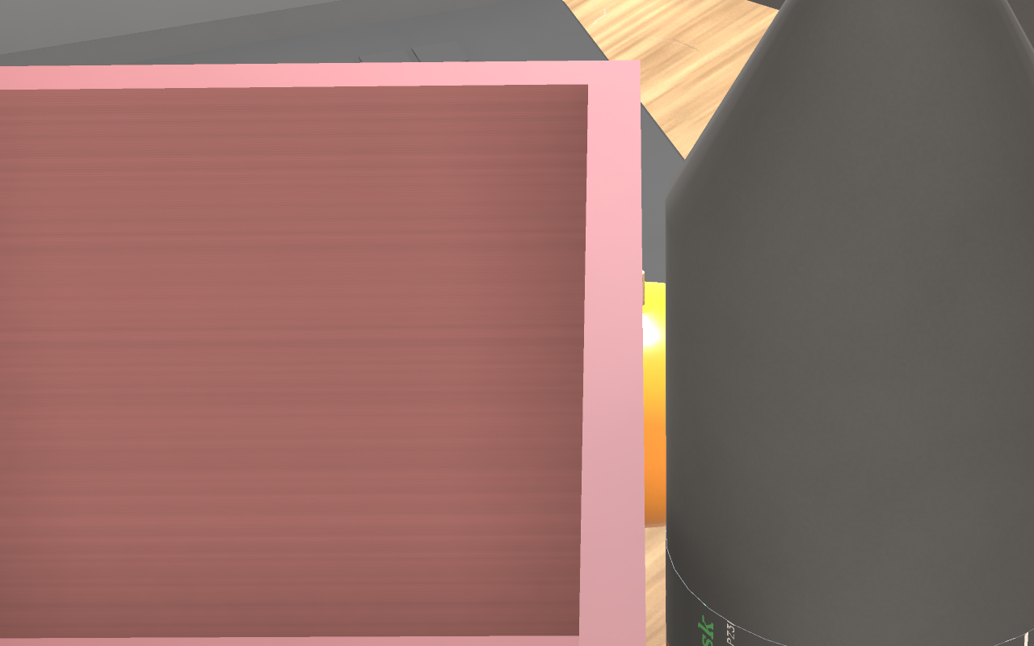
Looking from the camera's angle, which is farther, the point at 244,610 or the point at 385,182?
the point at 244,610

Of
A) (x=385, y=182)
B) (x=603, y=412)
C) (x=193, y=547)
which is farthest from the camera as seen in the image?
(x=193, y=547)

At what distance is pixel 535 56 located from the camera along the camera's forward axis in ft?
4.12

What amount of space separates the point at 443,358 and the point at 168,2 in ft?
1.19

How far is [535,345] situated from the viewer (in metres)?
0.93

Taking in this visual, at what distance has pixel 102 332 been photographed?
932 millimetres

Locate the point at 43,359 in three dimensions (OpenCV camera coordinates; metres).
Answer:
(-0.122, 0.009, 0.937)

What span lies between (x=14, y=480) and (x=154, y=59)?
331 millimetres

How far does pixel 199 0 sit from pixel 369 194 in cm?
37.0

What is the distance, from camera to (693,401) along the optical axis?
0.71 metres

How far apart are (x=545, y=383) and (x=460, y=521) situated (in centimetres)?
4.9

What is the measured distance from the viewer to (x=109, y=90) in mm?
896

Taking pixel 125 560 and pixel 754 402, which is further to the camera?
pixel 125 560

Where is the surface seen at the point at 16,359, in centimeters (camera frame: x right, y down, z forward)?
(-12.9, 0.9, 93.7)

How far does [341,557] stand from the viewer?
967 mm

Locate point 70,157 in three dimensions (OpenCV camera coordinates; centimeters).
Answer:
(-11.1, -4.1, 90.6)

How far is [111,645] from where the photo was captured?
3.212 feet

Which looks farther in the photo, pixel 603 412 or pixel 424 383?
pixel 424 383

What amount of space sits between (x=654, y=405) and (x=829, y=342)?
1.022 ft

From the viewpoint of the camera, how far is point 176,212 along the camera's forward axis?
0.91 m

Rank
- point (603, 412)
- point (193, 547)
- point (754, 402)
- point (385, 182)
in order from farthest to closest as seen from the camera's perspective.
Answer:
point (193, 547) → point (385, 182) → point (603, 412) → point (754, 402)

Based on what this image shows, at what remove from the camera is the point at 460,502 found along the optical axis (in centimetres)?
95.7

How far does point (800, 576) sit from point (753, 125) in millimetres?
90
